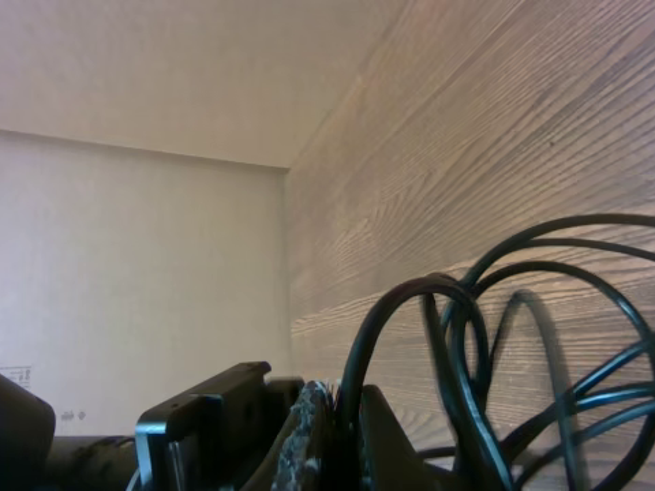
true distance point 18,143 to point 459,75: 1.000 m
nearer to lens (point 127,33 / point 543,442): point 543,442
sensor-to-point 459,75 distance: 0.483 m
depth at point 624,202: 0.298 m
